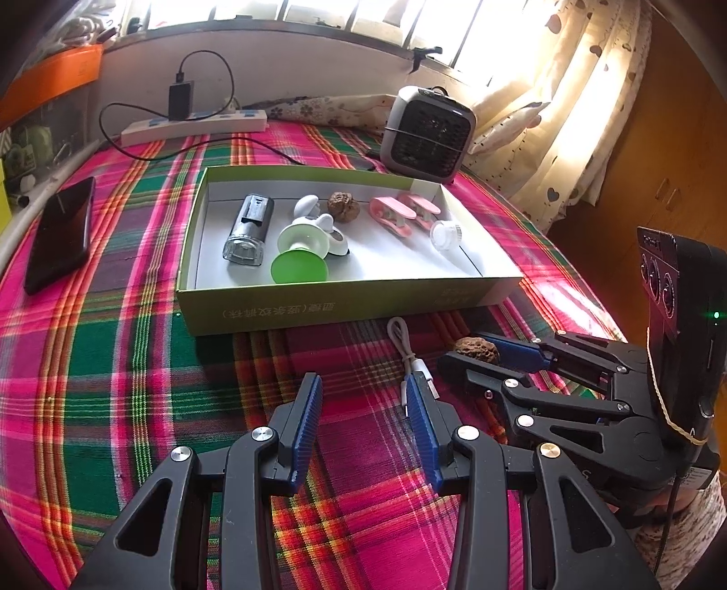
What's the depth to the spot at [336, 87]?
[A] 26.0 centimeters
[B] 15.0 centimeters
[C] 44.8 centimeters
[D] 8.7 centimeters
C
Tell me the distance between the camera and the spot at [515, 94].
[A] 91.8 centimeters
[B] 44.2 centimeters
B
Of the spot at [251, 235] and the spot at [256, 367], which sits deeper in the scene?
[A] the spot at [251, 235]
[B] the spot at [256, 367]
A
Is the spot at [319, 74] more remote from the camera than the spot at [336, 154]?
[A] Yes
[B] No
A
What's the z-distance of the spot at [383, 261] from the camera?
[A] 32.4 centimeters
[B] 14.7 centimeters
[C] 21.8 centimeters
C
